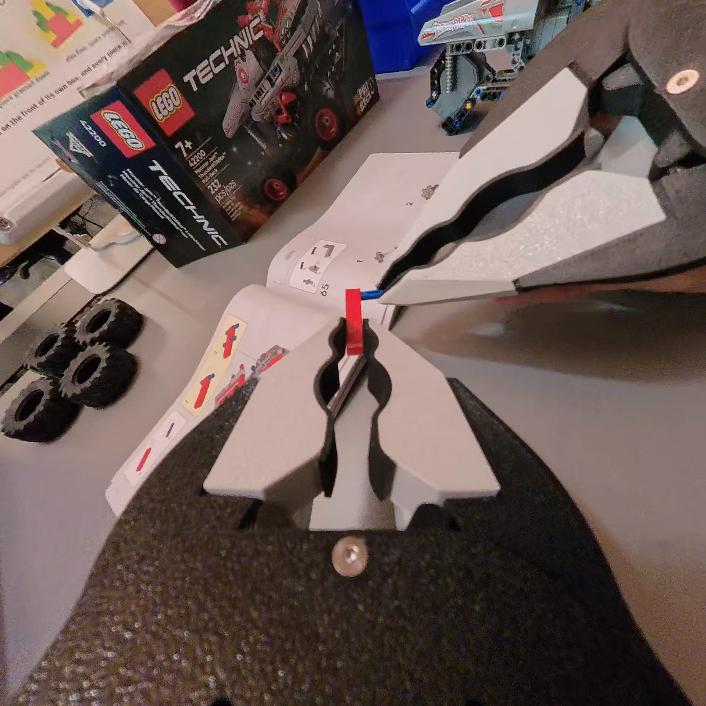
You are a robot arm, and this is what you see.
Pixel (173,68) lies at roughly 0.22 m from the camera.
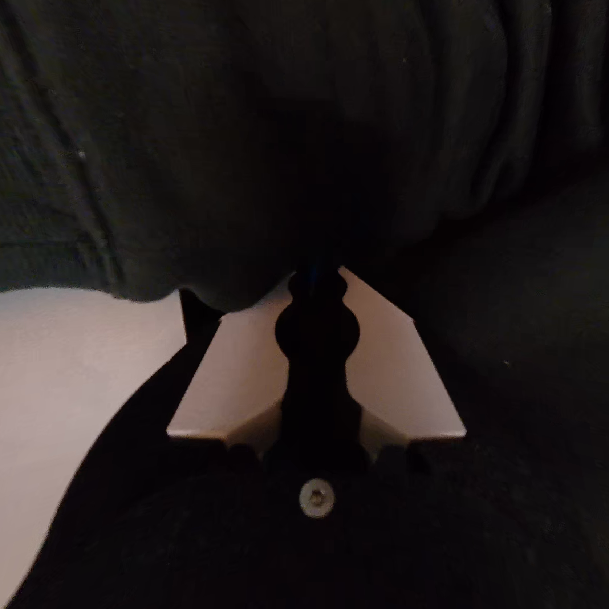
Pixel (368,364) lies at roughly 0.08 m from the camera.
